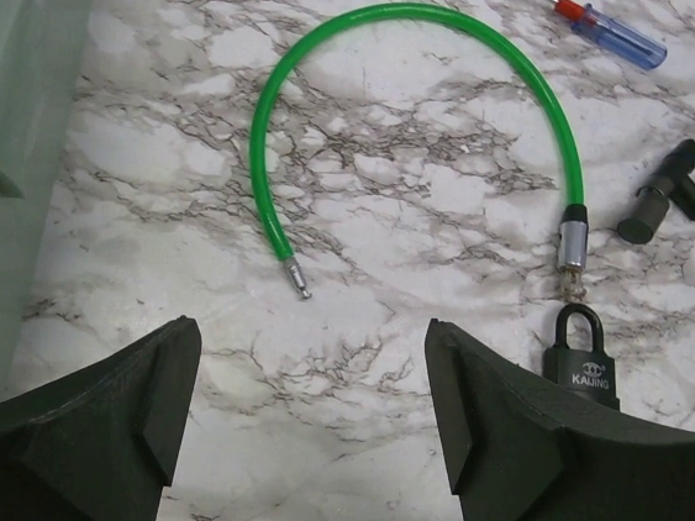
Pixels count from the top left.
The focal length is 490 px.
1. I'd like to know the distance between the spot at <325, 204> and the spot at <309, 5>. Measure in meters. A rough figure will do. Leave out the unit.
0.18
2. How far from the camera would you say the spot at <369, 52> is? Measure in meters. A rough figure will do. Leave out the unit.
0.42
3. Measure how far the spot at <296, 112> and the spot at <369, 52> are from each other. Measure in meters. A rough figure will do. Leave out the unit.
0.09
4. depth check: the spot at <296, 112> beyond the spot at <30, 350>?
yes
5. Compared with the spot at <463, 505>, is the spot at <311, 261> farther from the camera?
yes
